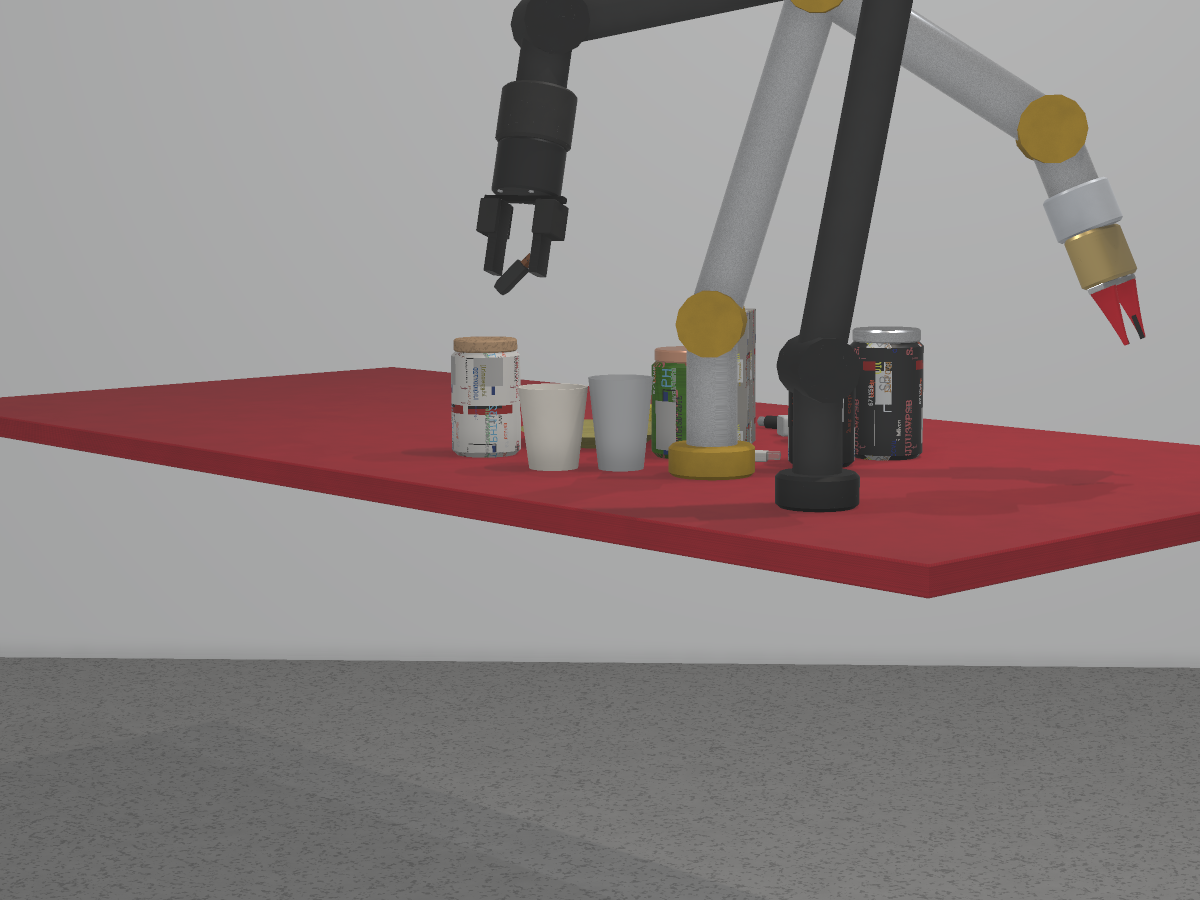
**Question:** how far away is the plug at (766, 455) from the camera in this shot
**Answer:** 2.53 meters

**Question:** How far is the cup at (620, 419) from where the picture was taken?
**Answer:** 2.44 meters

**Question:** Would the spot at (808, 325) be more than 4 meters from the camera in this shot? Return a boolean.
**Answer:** false

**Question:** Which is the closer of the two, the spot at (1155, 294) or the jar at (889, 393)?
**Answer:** the jar at (889, 393)

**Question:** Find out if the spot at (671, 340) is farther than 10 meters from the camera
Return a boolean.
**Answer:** false

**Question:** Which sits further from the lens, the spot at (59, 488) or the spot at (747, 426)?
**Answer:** the spot at (59, 488)

